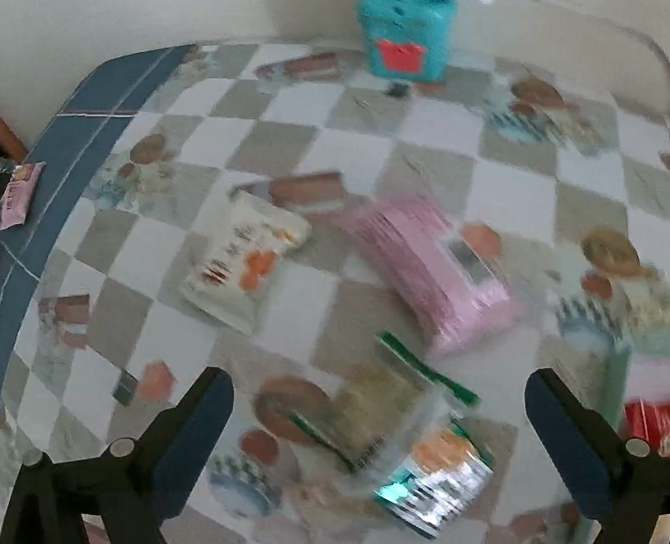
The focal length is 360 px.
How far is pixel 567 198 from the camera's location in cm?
22.7

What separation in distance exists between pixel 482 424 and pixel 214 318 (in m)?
0.184

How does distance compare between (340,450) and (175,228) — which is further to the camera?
(175,228)

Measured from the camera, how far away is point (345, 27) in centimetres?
34.0

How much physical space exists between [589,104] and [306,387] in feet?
1.160

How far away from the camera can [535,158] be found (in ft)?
0.806

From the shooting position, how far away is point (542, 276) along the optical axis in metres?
0.209

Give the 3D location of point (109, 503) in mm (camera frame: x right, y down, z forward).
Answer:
(-47, 46, 51)

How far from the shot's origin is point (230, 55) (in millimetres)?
375

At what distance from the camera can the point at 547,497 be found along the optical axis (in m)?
0.154

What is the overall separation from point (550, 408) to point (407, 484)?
82mm

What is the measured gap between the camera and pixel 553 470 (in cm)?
16.0

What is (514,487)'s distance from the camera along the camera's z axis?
0.531 ft

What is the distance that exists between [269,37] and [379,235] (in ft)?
1.104

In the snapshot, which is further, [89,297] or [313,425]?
[89,297]

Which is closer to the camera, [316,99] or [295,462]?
[295,462]

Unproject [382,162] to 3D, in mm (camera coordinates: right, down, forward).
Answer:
(35, -84, 267)

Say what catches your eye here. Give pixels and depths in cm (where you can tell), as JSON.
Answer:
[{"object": "pink ribbed packet", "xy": [432, 272], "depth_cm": 18.5}, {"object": "checkered tablecloth", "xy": [438, 148], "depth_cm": 26.4}, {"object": "orange-and-silver packet", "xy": [435, 478], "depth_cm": 14.1}, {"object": "clear green-edged packet", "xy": [379, 413]}, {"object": "white pouch", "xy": [243, 260], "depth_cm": 22.9}]
